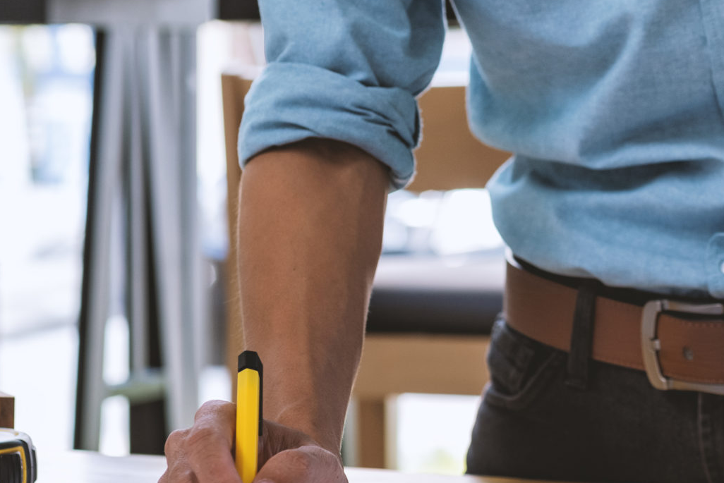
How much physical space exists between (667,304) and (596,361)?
9 cm

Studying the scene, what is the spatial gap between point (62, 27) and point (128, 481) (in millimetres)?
2755

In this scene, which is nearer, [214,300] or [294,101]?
[294,101]

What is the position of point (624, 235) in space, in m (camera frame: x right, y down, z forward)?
(0.19, 0.00, 1.16)

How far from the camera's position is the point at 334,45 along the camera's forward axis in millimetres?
1076

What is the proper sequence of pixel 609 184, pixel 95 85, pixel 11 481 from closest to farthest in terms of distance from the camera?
1. pixel 11 481
2. pixel 609 184
3. pixel 95 85

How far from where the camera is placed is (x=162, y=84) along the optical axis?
3160 mm

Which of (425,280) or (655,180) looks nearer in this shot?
(655,180)

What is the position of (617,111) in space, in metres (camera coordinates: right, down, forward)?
(0.18, -0.09, 1.13)

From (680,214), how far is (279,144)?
0.30 metres

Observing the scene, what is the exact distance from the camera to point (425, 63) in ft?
3.85

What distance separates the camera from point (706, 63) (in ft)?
3.60

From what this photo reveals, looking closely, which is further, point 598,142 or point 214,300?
point 214,300

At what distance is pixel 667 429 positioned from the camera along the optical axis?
1.17 meters

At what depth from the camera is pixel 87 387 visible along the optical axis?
10.3ft

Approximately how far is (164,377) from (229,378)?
0.56 metres

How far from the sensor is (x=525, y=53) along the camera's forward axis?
1.17m

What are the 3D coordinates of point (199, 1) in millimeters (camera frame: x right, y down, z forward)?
(-319, -477, 3177)

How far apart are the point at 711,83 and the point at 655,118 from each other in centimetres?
5

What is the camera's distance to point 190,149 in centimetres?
322

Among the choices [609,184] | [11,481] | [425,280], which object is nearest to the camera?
[11,481]

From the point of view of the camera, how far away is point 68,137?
15.5 ft

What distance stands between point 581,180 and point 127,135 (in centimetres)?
204
